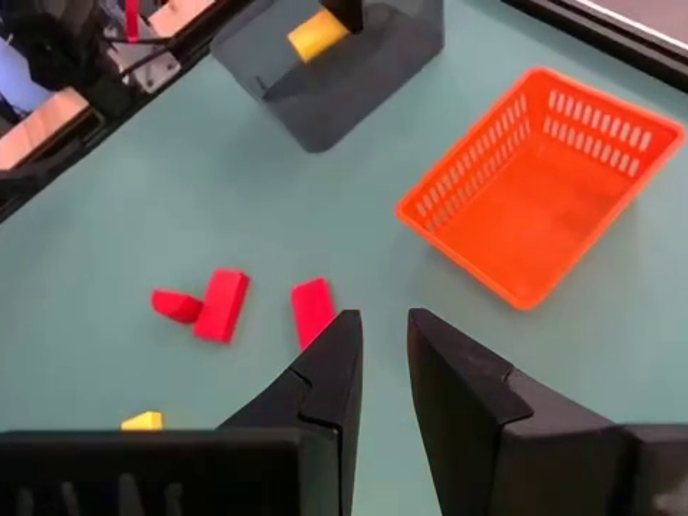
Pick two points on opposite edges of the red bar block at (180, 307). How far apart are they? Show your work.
Real size ≈ 4.1 cm
Edge pixels: (152, 298), (198, 313)
Size in pixels = √((198 - 152)² + (313 - 298)²) = 48 px
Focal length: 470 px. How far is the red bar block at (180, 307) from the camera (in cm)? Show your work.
Depth = focal length × real size / size in pixels = 470 × 4.1 / 48 = 40.1 cm
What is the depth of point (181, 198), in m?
0.478
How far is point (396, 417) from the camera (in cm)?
31.9
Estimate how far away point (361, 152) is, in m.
0.427
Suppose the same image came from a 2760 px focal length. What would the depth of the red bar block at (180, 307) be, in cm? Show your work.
Depth = focal length × real size / size in pixels = 2760 × 4.1 / 48 = 235.7 cm
